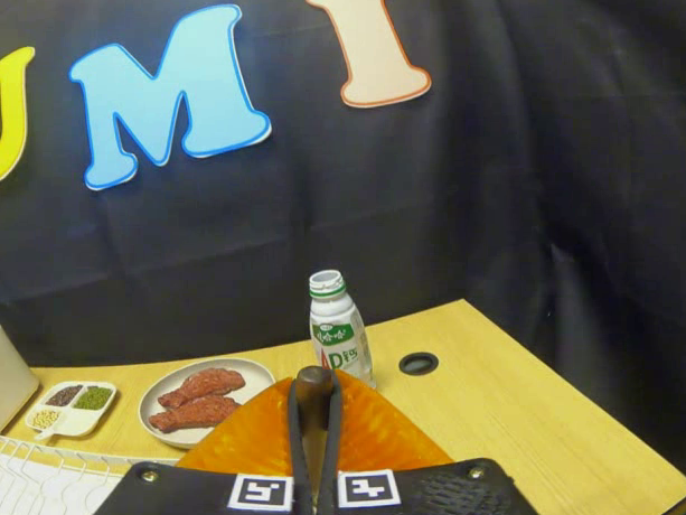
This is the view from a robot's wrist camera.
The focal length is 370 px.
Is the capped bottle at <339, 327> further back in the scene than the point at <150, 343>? nope
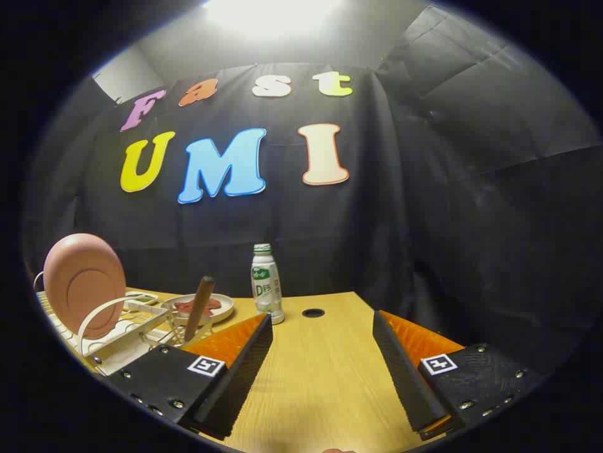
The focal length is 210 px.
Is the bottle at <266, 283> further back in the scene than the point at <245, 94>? nope
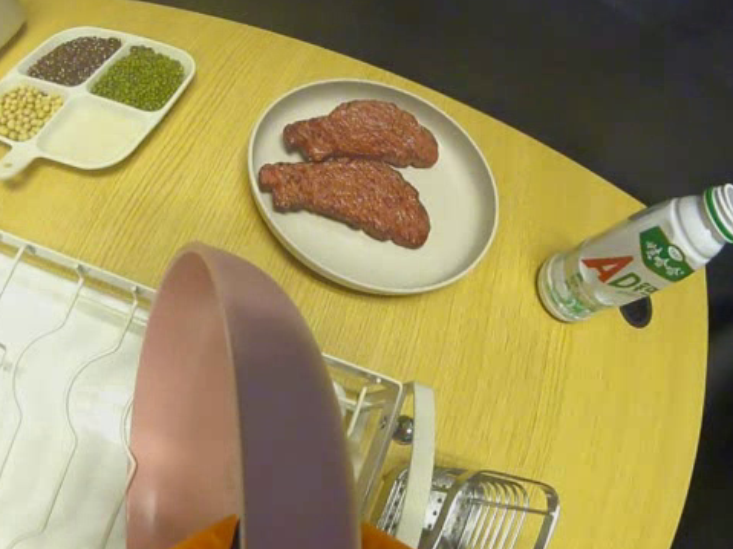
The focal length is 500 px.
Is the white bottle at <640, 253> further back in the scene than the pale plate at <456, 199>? nope
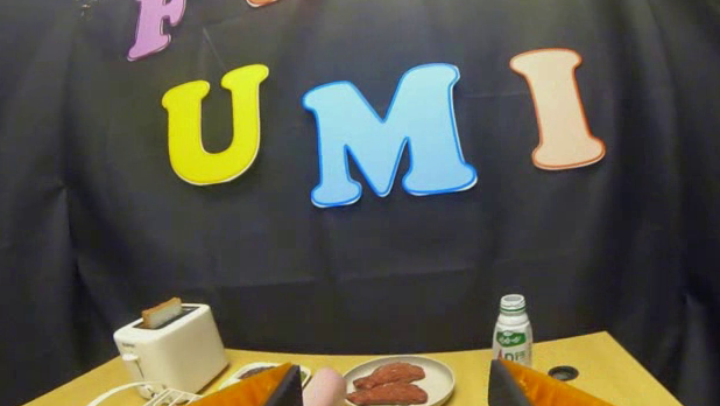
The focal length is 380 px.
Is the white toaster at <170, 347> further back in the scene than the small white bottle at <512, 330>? yep
